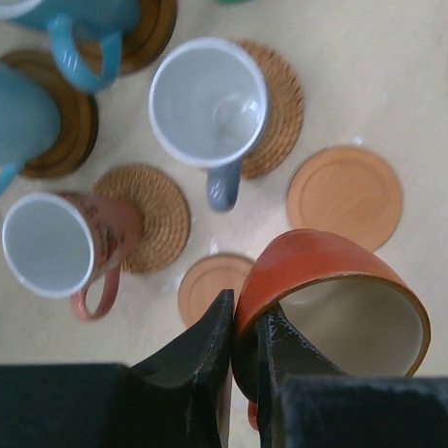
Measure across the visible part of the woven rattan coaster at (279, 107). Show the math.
Actual span ≈ 9.2 cm
Edge pixels: (269, 47), (274, 168)
Span in pixels = √((274 - 269)² + (168 - 47)²) = 121 px
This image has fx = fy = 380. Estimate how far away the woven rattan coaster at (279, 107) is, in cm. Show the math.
Depth = focal length × actual span / span in pixels = 380 × 9.2 / 121 = 28.9 cm
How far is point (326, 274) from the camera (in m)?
0.107
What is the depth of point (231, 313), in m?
0.116
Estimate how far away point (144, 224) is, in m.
0.327
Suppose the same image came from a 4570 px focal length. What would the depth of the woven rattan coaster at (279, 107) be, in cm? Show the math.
Depth = focal length × actual span / span in pixels = 4570 × 9.2 / 121 = 347.5 cm
